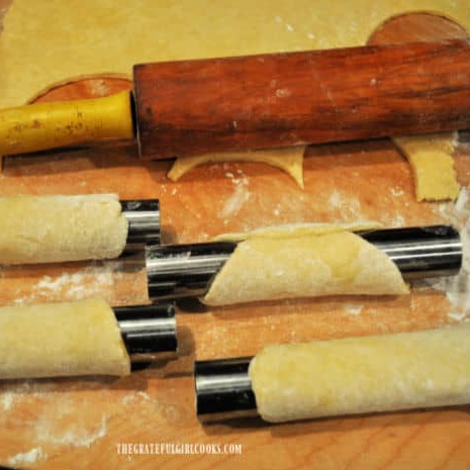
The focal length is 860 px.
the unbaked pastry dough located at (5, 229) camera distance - 393 millimeters
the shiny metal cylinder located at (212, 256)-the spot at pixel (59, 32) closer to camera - The shiny metal cylinder located at (212, 256)
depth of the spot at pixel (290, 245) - 391 millimeters
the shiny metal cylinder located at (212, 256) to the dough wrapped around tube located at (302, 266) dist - 41 millimeters
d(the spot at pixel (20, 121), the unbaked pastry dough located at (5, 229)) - 58 millimeters
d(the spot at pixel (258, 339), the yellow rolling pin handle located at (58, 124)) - 141 millimeters
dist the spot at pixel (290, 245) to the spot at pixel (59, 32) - 181 millimeters
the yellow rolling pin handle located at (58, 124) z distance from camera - 418 millimeters
